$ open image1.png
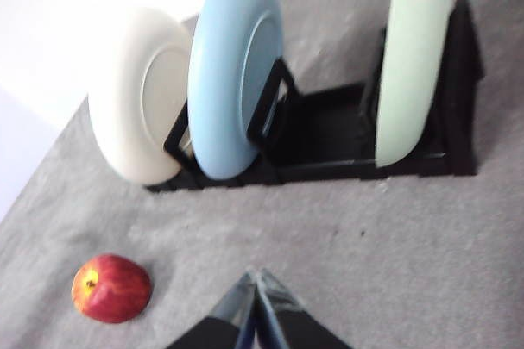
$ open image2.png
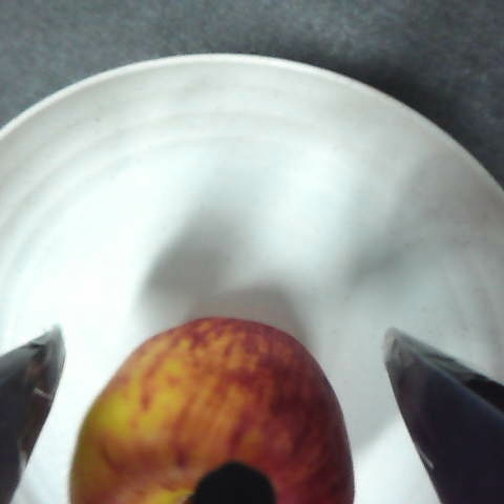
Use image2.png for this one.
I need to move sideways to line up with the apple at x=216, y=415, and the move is 0.2 centimeters to the left.
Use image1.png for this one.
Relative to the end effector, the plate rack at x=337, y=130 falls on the right.
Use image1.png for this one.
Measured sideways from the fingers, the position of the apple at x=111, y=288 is 14.4 centimeters to the left.
